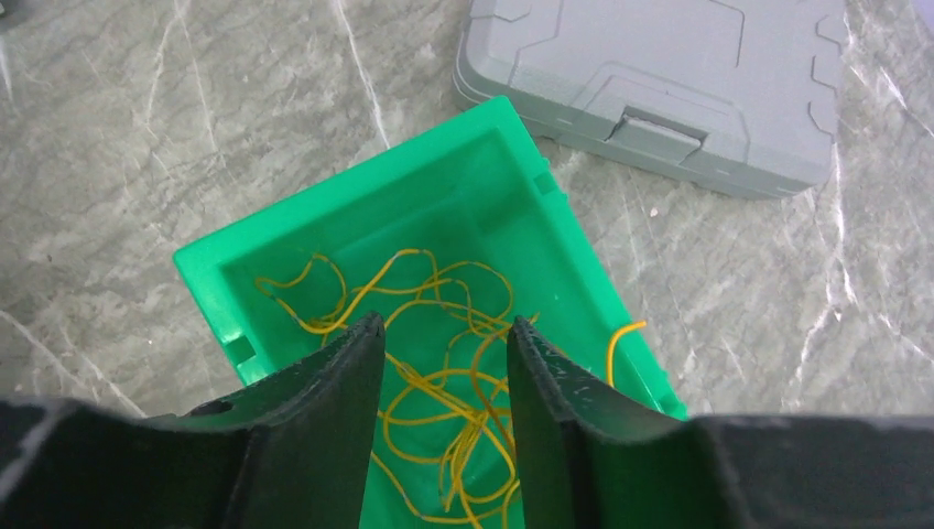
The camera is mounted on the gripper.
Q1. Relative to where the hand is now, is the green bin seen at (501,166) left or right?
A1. right

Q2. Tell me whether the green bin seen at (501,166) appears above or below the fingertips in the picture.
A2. above

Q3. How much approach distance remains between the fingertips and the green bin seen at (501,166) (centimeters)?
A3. 5.9 cm

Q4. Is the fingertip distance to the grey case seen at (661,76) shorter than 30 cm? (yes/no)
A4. yes

